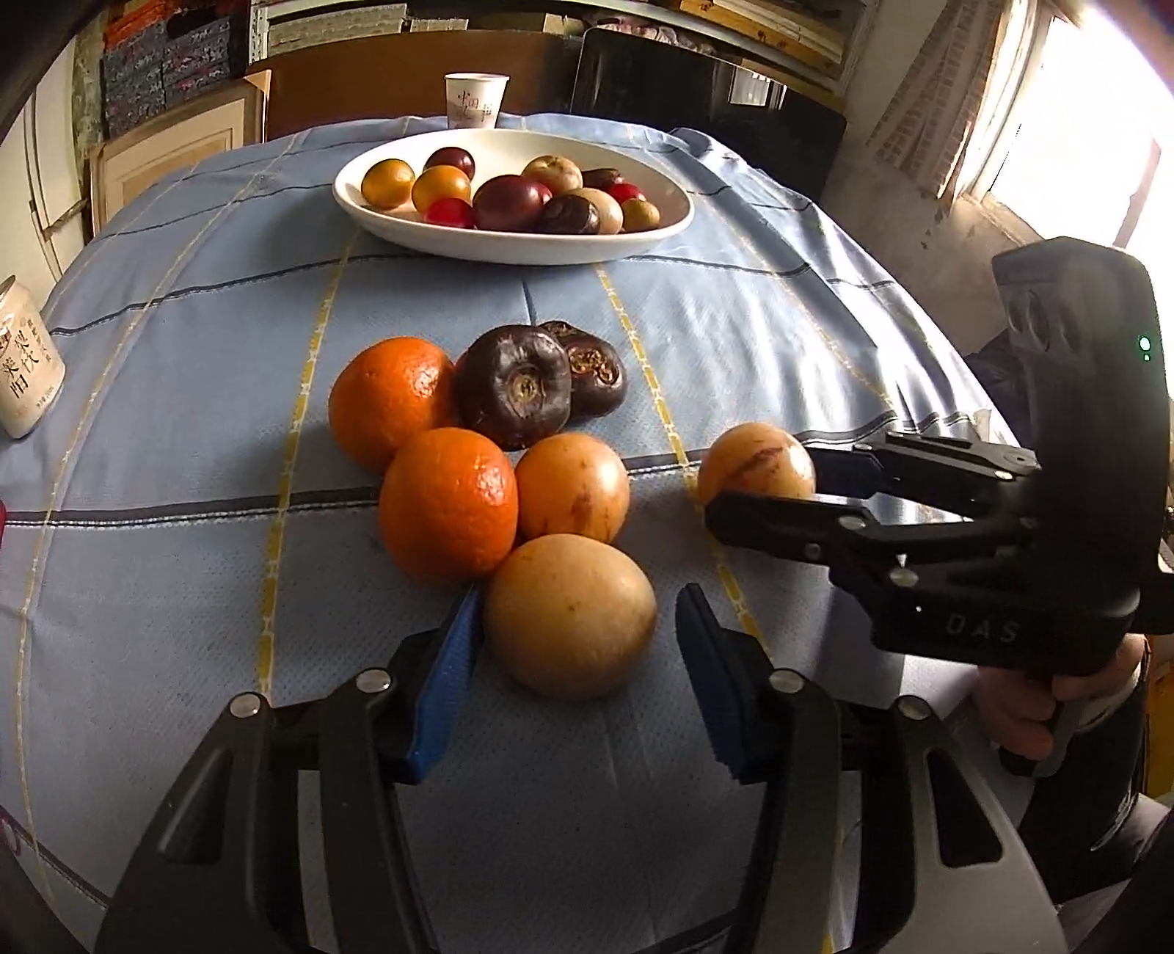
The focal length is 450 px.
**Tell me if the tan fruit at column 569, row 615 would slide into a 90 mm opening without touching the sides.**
Yes.

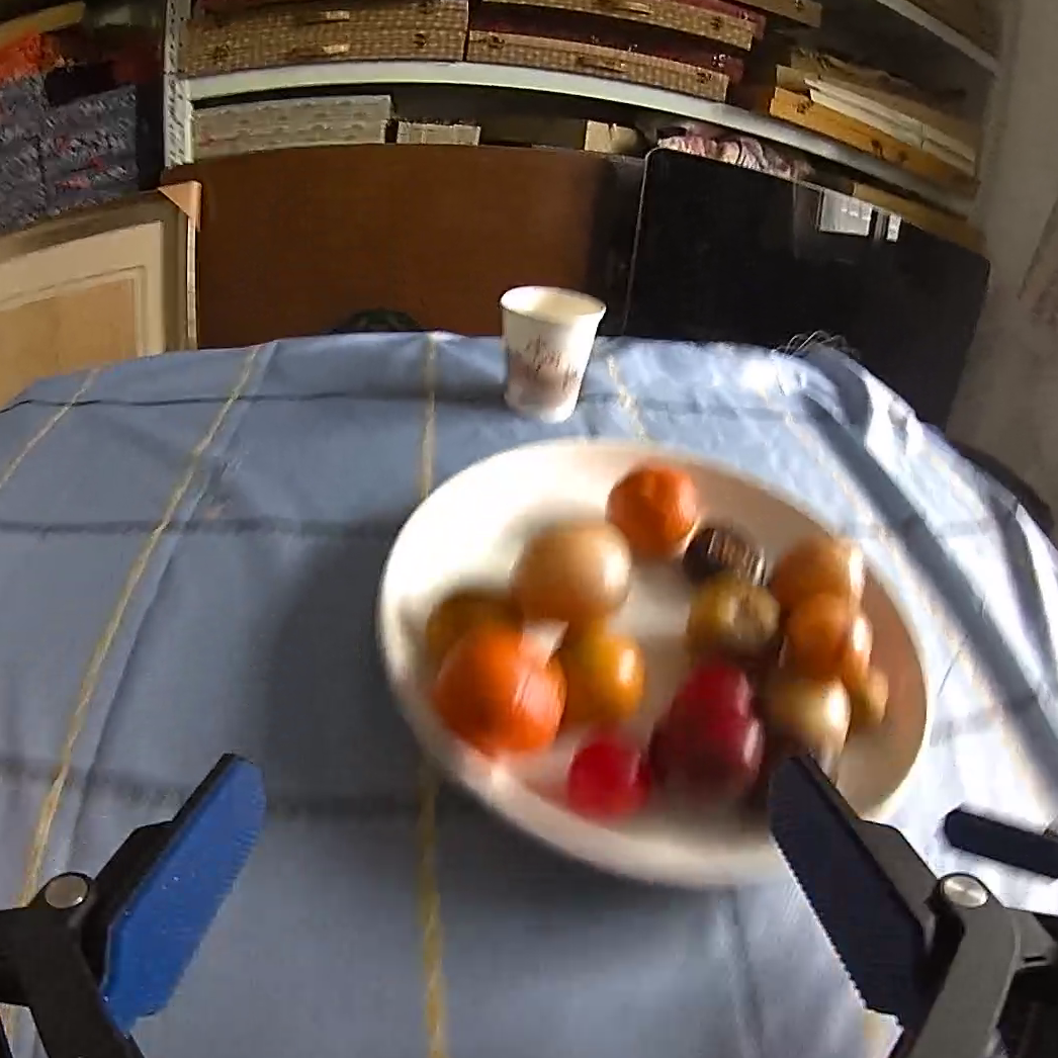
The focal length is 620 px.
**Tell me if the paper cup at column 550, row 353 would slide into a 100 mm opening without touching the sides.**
Yes.

